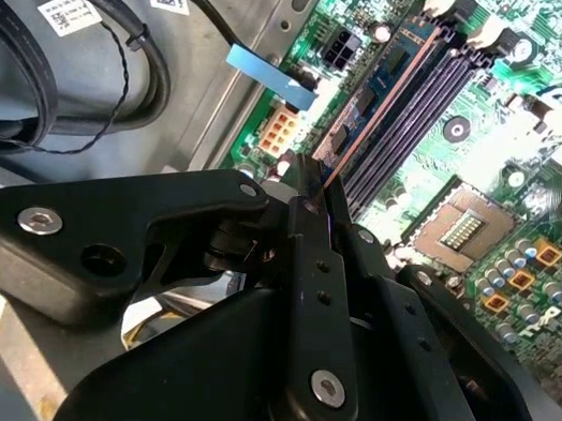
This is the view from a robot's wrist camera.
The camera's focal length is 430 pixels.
Q: Checking: how far is the ram @ (381, 101) from the surface at (131, 103)? A rough figure will do.
A: about 0.11 meters
Q: What's the camera depth reading for the surface at (333, 190)? A rough figure will do.
A: about 0.14 meters
Q: Now determine: the surface at (169, 17) or the surface at (446, 243), which is farther from the camera?
A: the surface at (446, 243)
Q: What's the depth of the ram @ (381, 101) in this frame? A rough figure will do.
A: about 0.16 meters
Q: Camera distance of the surface at (534, 121)? A rough figure will do.
A: about 0.18 meters
